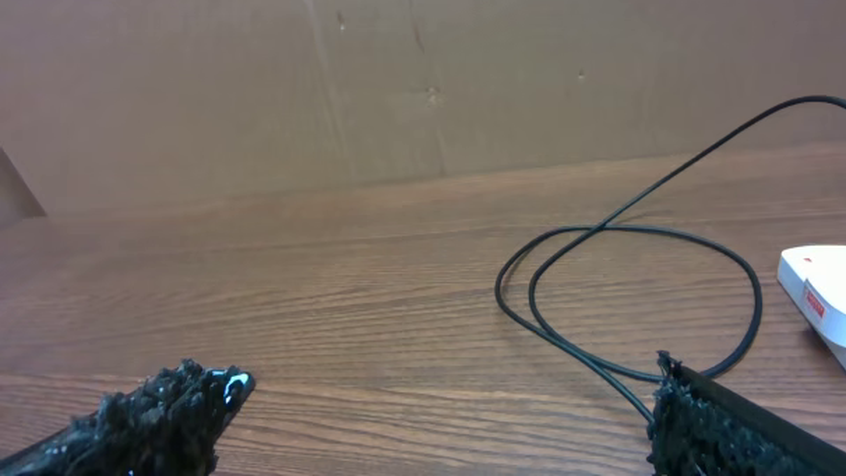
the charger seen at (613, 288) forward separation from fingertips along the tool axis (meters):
0.25
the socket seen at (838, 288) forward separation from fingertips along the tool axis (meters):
0.15
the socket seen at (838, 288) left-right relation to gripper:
right
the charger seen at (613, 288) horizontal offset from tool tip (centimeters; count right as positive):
14
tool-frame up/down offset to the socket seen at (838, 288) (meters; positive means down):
0.07
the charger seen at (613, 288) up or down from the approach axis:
down
